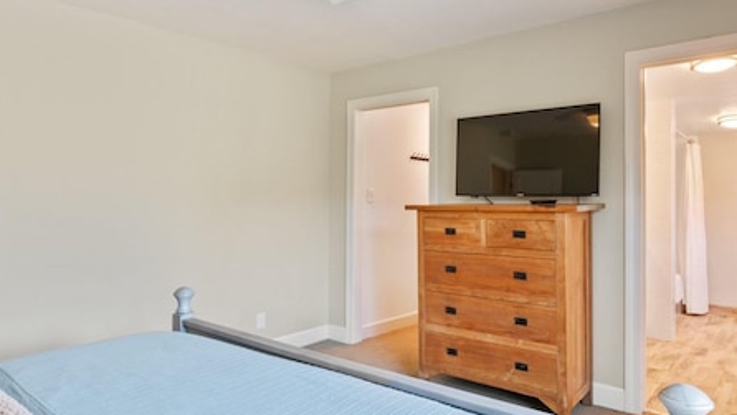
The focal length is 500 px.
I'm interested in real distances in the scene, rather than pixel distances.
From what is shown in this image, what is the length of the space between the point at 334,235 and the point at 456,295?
5.18 feet

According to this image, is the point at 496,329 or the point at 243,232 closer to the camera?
the point at 496,329

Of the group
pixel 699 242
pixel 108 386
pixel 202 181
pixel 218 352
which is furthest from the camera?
pixel 699 242

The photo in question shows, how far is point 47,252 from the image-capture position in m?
2.78

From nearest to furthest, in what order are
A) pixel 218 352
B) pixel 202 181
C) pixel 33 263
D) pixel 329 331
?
pixel 218 352 < pixel 33 263 < pixel 202 181 < pixel 329 331

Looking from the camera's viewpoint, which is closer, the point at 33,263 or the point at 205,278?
the point at 33,263

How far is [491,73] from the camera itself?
134 inches

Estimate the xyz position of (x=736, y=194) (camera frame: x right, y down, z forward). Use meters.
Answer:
(4.26, -0.15, 5.71)

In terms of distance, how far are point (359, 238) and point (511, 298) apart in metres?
1.71

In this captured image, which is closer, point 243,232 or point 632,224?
point 632,224

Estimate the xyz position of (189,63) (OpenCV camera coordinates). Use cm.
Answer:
(-122, -98, 343)

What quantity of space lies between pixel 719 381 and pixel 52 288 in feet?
13.8

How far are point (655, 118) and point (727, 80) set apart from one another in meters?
0.63

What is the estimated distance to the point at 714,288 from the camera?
5799 millimetres

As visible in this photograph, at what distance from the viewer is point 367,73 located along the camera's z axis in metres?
4.12

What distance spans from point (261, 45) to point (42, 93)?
143 centimetres

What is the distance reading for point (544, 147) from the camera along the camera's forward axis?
3.09m

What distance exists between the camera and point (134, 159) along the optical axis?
3153 mm

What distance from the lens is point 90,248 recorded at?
116 inches

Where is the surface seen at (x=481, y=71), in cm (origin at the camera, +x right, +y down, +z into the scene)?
(78, -94, 346)

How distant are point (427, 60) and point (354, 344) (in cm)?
236

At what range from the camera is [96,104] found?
298 centimetres

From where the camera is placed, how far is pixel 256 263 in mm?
3821
